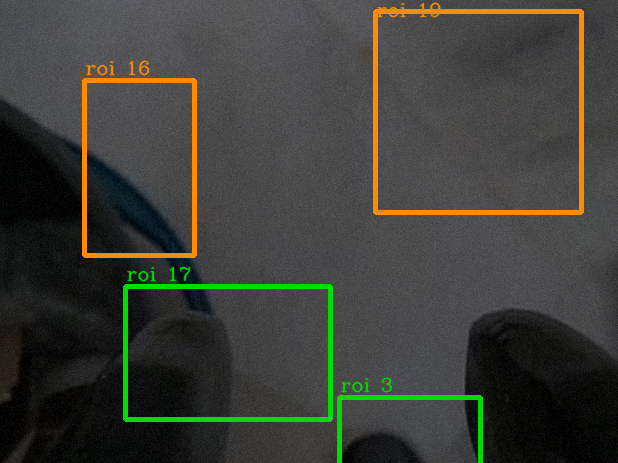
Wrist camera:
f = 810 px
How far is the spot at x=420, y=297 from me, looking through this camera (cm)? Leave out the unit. 61.9
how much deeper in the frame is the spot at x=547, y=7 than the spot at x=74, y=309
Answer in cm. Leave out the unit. 11.8
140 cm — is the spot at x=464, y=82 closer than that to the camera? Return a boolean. True
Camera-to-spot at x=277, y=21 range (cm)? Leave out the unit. 64.2
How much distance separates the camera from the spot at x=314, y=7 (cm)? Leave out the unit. 64.2
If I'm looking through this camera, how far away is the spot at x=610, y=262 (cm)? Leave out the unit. 61.5
